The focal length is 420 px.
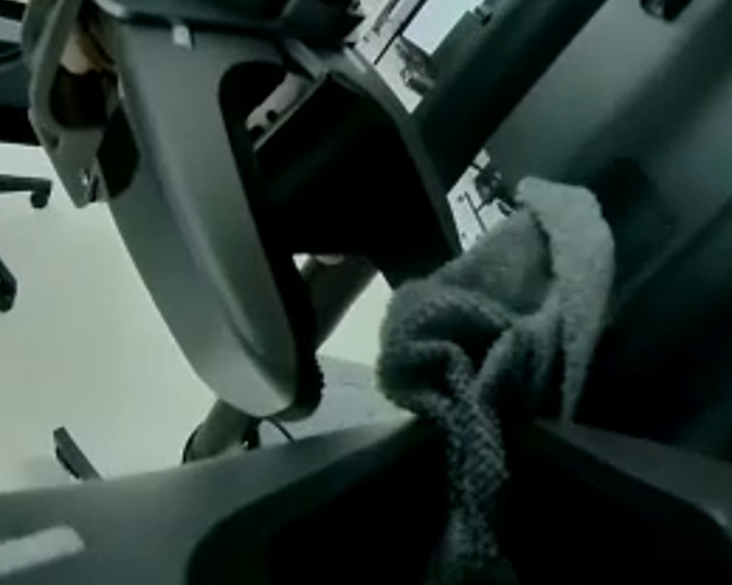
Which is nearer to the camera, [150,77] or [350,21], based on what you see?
[150,77]

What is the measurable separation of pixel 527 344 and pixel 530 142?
0.264 meters

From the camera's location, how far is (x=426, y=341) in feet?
0.359

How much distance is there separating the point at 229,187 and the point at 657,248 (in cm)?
20.7

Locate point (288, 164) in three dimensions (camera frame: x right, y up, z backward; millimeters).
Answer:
(-32, 49, -165)

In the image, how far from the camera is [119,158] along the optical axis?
3.57 inches

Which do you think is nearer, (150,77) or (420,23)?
(150,77)

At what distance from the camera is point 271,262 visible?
91mm

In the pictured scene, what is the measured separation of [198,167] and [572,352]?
0.100 m

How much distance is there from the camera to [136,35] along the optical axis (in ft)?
0.268

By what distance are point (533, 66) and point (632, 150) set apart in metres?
0.083

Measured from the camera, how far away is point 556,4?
18.9 centimetres

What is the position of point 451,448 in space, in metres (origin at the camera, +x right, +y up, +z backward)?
(0.020, -0.039, -0.103)

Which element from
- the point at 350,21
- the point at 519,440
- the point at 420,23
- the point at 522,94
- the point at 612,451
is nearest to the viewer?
the point at 612,451

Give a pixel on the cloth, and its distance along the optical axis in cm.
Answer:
(522, 288), 11.2 cm

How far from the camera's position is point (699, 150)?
17.3cm

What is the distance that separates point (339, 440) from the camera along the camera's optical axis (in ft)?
0.306

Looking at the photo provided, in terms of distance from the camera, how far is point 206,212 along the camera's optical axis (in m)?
0.083
